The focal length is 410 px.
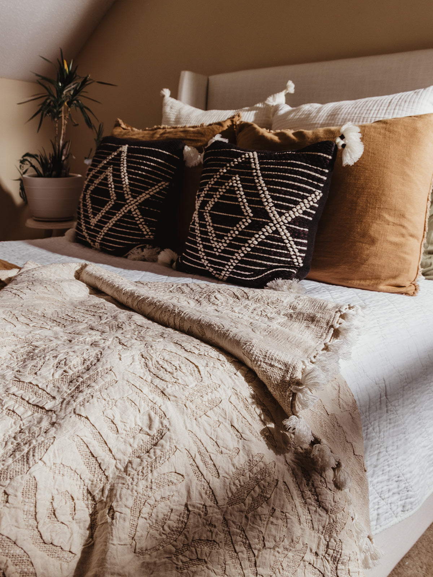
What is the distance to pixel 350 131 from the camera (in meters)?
1.12

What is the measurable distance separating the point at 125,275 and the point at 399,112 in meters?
0.96

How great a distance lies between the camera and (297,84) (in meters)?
1.78

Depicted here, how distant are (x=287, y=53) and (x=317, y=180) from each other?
1.19 metres

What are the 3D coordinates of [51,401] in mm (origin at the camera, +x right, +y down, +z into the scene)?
(-214, 146, 538)

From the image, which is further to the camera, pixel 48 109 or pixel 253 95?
pixel 48 109

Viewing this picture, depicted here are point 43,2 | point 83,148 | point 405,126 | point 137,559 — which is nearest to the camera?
point 137,559

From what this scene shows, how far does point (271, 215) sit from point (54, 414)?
0.75 meters

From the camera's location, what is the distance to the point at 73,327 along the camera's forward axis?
29.7 inches

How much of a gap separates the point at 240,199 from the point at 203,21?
1.66m

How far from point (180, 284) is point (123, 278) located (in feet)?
0.45

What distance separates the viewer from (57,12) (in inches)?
100.0

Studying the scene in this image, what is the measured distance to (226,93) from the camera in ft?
6.77

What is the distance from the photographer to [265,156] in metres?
1.15

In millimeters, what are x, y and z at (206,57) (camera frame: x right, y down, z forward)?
(-53, -1271, 2283)

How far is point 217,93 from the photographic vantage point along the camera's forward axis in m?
2.11

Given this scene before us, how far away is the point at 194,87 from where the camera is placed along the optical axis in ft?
7.00

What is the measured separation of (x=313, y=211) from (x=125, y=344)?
25.9 inches

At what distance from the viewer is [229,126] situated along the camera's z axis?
4.85 ft

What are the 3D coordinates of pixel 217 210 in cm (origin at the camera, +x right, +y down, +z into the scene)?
(0, -22, 116)

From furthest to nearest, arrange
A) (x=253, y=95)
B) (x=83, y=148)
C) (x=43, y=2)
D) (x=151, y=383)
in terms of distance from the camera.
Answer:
1. (x=83, y=148)
2. (x=43, y=2)
3. (x=253, y=95)
4. (x=151, y=383)

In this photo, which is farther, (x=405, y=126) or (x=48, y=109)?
(x=48, y=109)

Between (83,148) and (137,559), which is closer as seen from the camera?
(137,559)
